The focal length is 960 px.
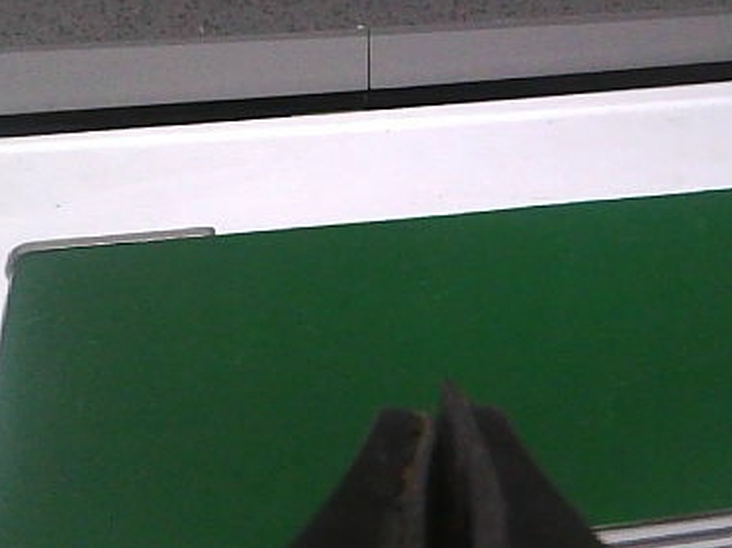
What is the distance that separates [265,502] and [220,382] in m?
0.052

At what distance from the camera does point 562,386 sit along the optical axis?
337 millimetres

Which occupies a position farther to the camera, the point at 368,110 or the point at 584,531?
the point at 368,110

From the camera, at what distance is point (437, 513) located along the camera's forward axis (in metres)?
0.109

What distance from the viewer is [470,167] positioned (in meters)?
0.527

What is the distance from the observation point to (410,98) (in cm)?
56.9

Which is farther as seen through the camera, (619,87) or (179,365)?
(619,87)

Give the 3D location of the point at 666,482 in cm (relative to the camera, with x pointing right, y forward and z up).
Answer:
(9.8, 30.9, -6.8)

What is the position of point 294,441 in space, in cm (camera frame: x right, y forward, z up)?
(-2.4, 32.6, -5.6)

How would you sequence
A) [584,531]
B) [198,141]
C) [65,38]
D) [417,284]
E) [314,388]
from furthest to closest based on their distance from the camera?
[198,141], [65,38], [417,284], [314,388], [584,531]

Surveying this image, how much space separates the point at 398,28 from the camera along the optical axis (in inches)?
20.81

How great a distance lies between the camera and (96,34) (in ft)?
1.676

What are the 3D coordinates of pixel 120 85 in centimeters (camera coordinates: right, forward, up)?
(-13.6, 54.4, 10.5)

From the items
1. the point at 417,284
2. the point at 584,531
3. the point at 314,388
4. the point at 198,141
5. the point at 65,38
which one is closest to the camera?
the point at 584,531

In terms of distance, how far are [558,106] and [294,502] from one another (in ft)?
1.108

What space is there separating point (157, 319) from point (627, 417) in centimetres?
17.4

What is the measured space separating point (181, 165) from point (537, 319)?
0.827 feet

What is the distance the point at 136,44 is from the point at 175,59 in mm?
23

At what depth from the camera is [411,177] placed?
52.3 cm

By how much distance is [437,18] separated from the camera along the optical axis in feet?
1.718

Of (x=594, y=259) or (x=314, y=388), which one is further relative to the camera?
(x=594, y=259)

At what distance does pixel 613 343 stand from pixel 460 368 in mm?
58

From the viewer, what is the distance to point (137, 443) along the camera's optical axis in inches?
12.86
